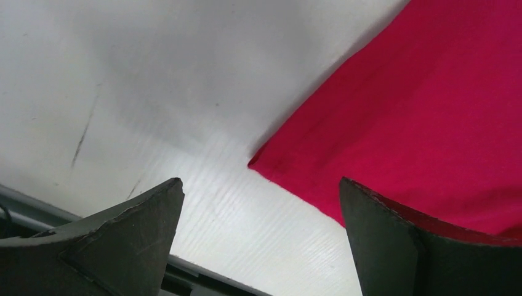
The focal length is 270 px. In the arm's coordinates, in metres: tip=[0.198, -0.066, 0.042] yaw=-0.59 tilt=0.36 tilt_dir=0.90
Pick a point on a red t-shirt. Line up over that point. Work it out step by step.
Red t-shirt: pixel (407, 126)
Going straight down, the gripper lands at: (258, 160)
Gap right in the image ≈ 0.091 m
Gap up in the image ≈ 0.024 m
Image right, in the arm's axes = (cos(yaw), sin(yaw)) = (cos(-0.59), sin(-0.59)) = (0.831, -0.556)
Image up, in the arm's axes = (-sin(yaw), cos(yaw)) = (0.556, 0.831)
Move = gap right × image right + gap up × image up = 0.091 × (0.831, -0.556) + 0.024 × (0.556, 0.831) = (0.089, -0.031) m
Goal = tip + move = (0.198, -0.066) + (0.089, -0.031) = (0.287, -0.097) m
Length of the move = √(0.089² + (-0.031)²) = 0.094 m
Lined up before moving (within 0.02 m)? 0.094 ≥ 0.02, so no
